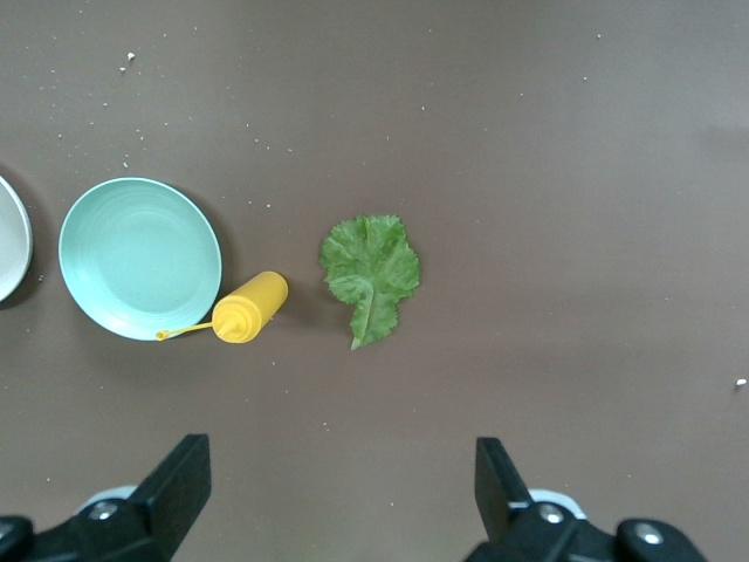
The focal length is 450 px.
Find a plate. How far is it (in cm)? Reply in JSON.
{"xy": [138, 246], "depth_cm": 55.5}
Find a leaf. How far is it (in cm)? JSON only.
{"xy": [368, 258], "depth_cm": 54.6}
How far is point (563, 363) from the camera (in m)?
0.58
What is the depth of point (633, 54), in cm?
50.2
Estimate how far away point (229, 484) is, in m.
0.63
